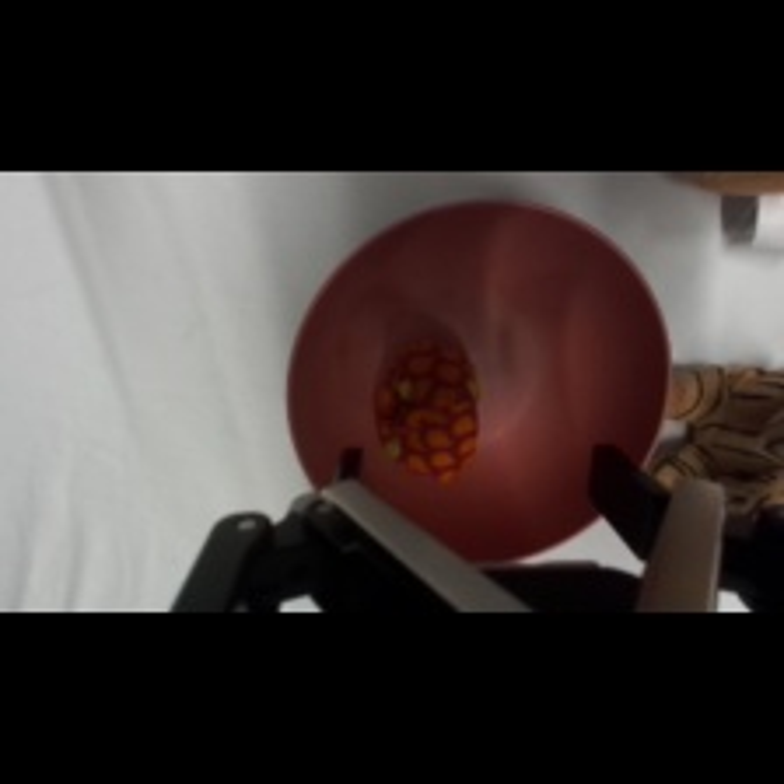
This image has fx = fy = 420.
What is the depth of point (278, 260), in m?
0.231
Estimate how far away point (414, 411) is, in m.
0.206
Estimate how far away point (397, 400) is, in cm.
21.4
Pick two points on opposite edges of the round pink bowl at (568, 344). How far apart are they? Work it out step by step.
Actual span ≈ 17.4 cm
Opposite edges: (323, 292), (650, 452)
Apparent span = √((650 − 323)² + (452 − 292)²) = 364 px
